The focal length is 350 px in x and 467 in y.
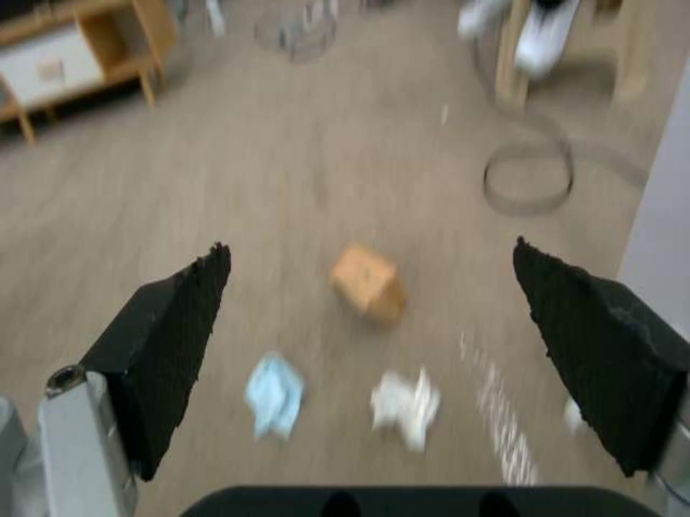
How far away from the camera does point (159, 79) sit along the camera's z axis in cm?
198.2

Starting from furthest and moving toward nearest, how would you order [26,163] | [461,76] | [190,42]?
[190,42]
[26,163]
[461,76]

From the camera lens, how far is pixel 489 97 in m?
1.112

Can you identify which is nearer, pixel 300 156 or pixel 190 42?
pixel 300 156

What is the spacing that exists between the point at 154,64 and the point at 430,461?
1.878 meters

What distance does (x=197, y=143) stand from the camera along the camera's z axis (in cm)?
141.0

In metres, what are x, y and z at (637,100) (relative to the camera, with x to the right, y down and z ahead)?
(0.774, -0.314, 0.934)

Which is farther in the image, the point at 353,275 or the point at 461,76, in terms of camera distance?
the point at 461,76

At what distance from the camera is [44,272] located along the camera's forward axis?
3.585 feet

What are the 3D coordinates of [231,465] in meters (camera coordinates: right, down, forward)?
(-0.200, 0.270, 0.603)

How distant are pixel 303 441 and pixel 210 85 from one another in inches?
63.31

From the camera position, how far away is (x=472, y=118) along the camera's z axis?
1063mm

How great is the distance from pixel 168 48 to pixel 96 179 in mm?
715

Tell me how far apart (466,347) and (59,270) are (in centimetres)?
119.8

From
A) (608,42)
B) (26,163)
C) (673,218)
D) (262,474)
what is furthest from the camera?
(26,163)

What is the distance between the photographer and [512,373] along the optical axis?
58.6cm

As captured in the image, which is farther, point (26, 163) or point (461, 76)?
point (26, 163)

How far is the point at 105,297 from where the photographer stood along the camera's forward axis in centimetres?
95.1

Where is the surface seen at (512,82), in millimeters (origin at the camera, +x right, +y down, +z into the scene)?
(486, -385, 1028)

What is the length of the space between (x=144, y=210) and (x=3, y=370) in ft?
1.599

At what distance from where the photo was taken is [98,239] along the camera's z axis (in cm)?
113.8

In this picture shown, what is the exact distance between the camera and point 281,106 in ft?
4.713

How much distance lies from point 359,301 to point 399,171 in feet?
1.410
